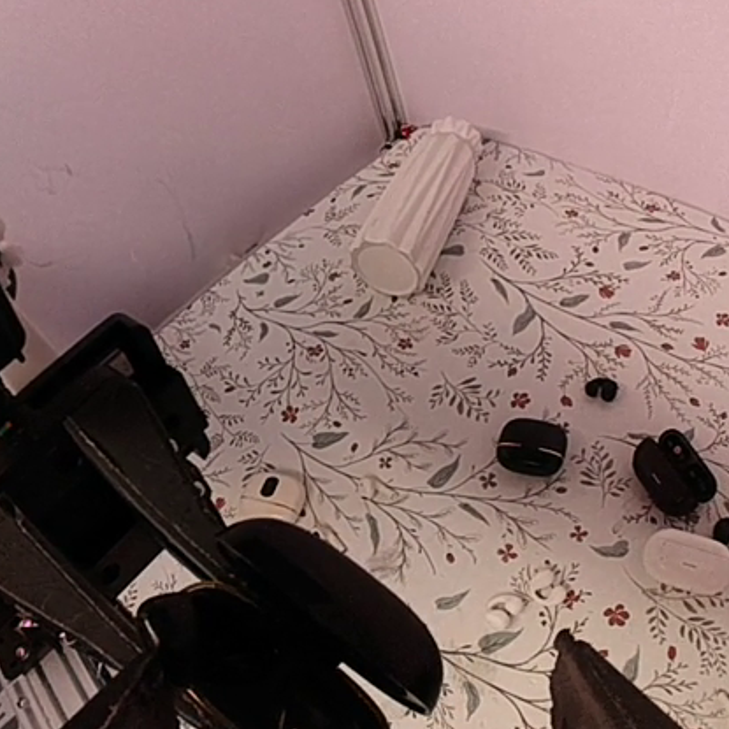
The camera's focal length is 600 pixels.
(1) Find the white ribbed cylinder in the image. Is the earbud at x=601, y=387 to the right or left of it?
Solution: Right
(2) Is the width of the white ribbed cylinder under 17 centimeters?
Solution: Yes
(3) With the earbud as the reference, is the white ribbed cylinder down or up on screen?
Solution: Up
